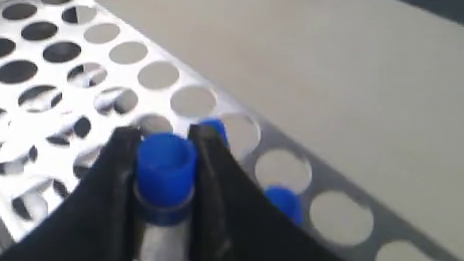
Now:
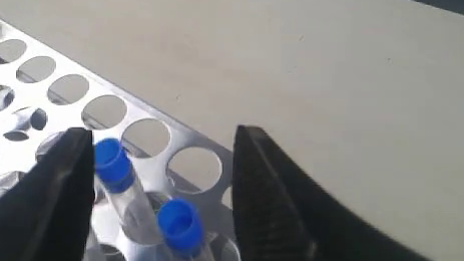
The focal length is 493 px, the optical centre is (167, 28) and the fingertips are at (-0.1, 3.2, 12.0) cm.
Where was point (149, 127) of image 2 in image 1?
[239, 121]
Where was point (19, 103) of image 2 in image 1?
[111, 82]
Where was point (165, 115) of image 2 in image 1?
[254, 113]
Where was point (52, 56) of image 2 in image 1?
[144, 43]
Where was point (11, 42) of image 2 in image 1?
[106, 25]
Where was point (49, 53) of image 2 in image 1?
[141, 40]
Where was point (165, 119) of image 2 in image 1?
[254, 116]
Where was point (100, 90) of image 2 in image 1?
[190, 81]
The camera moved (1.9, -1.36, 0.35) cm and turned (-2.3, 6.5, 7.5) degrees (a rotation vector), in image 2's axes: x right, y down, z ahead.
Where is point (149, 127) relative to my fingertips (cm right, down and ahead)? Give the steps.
In image 1: (239, 121)
Lens distortion: small
Without the rotation = (239, 121) rotated by (2.3, -6.5, -7.5) degrees = (192, 93)
Disparity in x = 192 - 149 = 43 px
Pixels from centre = 192 - 167 = 25 px
Depth = (focal length · move right - pixels from centre · move ahead) / disparity = (493 · 1.9 - 25 · 0.35) / 43 = (936.7 - 8.75) / 43 = 927.95 / 43 = 21.6 cm
Right of the camera = (x - centre x) · depth / focal length = (149 - 167) · 21.6 / 493 = -0.8 cm
Down from the camera = (y - centre y) · depth / focal length = (127 - 28) · 21.6 / 493 = 4.3 cm
From the fingertips = (right, down, depth) - fingertips = (-0.8, 4.3, 21.6) - (-0.1, 3.2, 12.0) = (-0.7, 1.1, 9.6) cm
If I closed now, would that point be between the fingertips? no
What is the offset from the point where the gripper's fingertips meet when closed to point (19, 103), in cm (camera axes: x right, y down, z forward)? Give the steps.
In image 1: (111, 82)
Lens distortion: small
Without the rotation = (111, 82) rotated by (2.3, -6.5, -7.5) degrees = (60, 74)
Disparity in x = 60 - 19 = 41 px
Pixels from centre = 60 - 167 = -107 px
Depth = (focal length · move right - pixels from centre · move ahead) / disparity = (493 · 1.9 - (-107) · 0.35) / 41 = (936.7 - (-37.45)) / 41 = 974.15 / 41 = 23.8 cm
Right of the camera = (x - centre x) · depth / focal length = (19 - 167) · 23.8 / 493 = -7.1 cm
Down from the camera = (y - centre y) · depth / focal length = (103 - 28) · 23.8 / 493 = 3.6 cm
From the fingertips = (right, down, depth) - fingertips = (-7.1, 3.6, 23.8) - (-0.1, 3.2, 12.0) = (-7.0, 0.4, 11.8) cm
If I closed now, would that point be between the fingertips? no
